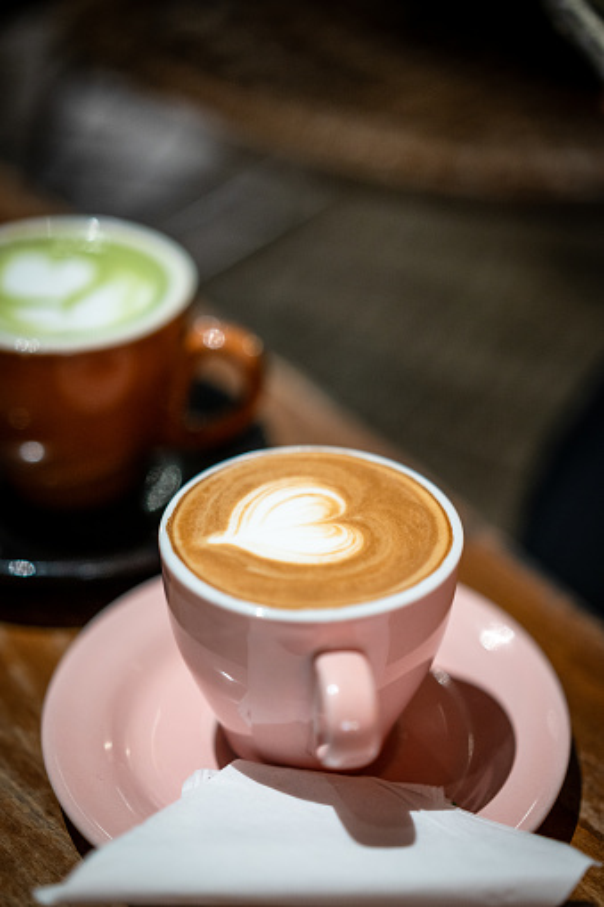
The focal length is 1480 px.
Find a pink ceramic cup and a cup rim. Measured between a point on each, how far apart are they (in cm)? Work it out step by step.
Pink ceramic cup: pixel (310, 654), depth ≈ 39.2 cm
Cup rim: pixel (312, 612), depth ≈ 38.9 cm
Offset in the image plane ≈ 1.2 cm
Depth offset = 39.2 - 38.9 = 0.3 cm
Straight-line distance = √(offset in the image plane² + depth offset²) = √(1.2² + 0.3²) = 1.2 cm
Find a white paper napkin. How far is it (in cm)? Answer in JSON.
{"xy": [319, 847], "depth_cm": 39.1}
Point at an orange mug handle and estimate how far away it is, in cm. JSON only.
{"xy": [193, 364], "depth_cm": 60.2}
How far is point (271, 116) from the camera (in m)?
0.801
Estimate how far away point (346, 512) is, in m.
0.436
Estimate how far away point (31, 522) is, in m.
0.575
